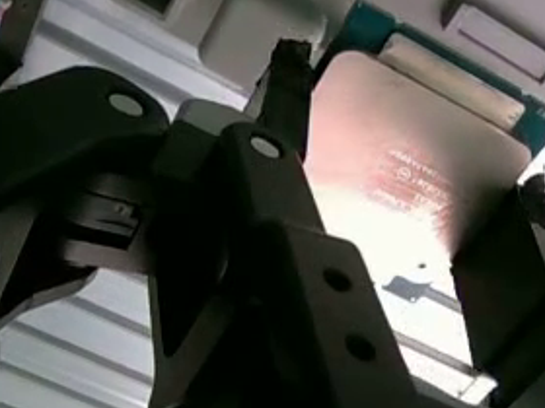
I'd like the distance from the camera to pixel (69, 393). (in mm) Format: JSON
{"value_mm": 530}
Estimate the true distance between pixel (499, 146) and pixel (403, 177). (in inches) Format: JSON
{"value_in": 0.7}
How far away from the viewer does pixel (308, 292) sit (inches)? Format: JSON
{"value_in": 3.2}
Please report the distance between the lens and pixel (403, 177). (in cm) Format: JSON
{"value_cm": 14.4}
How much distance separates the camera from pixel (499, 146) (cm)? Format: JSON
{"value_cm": 13.8}
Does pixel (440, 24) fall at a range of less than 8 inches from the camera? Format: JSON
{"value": false}
